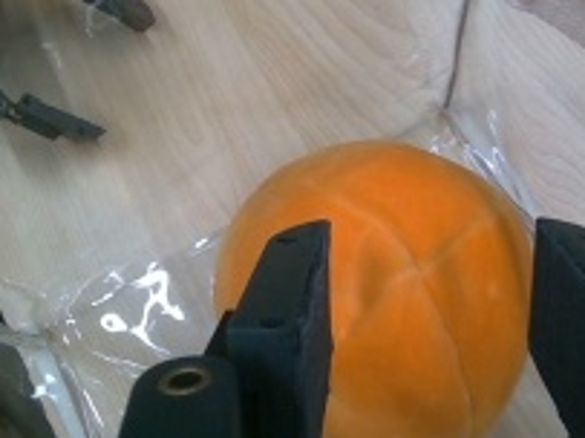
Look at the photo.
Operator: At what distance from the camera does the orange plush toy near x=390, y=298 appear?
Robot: 16.9 cm.
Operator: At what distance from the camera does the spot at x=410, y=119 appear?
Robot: 32.3 cm.
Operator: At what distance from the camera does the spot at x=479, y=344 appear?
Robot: 17.2 cm.
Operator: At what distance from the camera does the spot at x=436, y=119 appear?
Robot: 32.1 cm.
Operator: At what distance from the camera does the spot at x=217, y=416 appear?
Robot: 6.7 cm.
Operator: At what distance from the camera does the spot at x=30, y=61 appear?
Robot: 36.7 cm.
